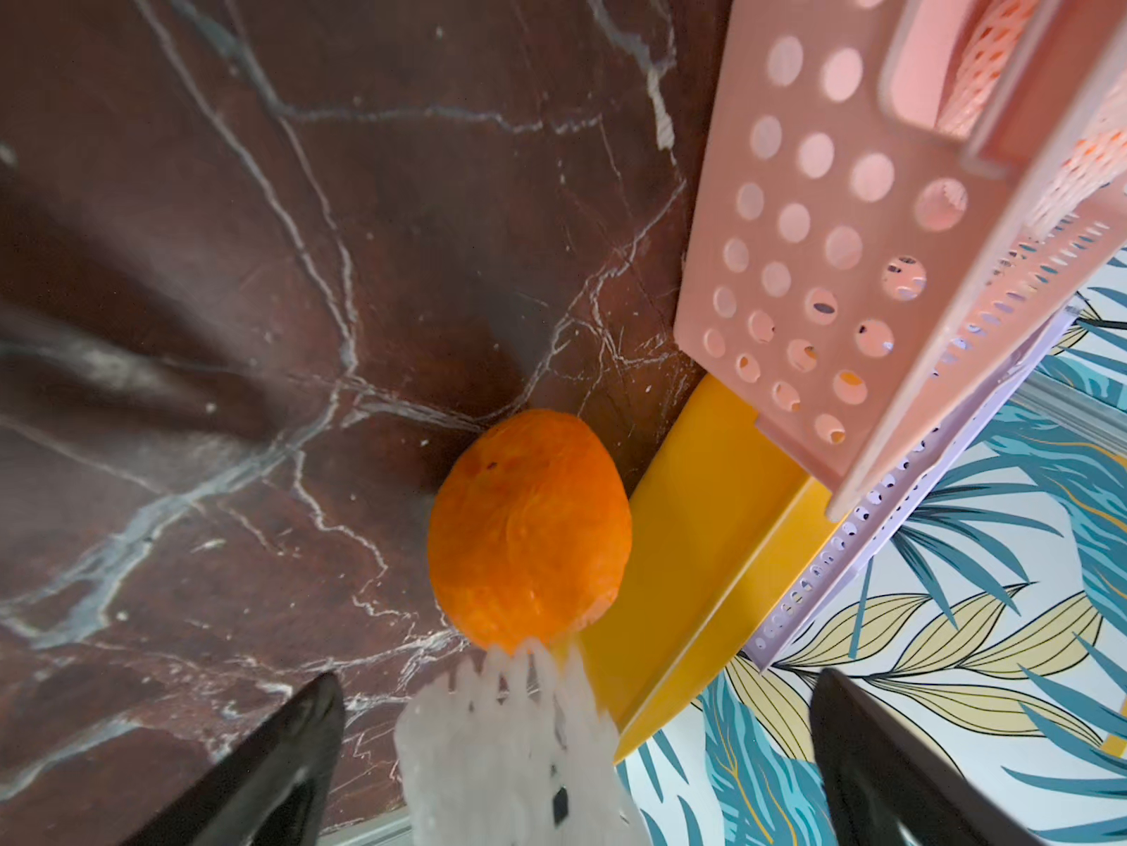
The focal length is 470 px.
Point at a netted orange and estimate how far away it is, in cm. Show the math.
Pixel: (532, 526)
Edge pixels: (479, 438), (575, 631)
Apparent span = √((575 - 479)² + (631 - 438)²) = 216 px
True span ≈ 5.4 cm
Distance = focal length × true span / apparent span = 470 × 5.4 / 216 = 11.8 cm
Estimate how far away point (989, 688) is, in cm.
59.6
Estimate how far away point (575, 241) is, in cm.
13.1
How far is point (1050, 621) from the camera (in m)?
0.60
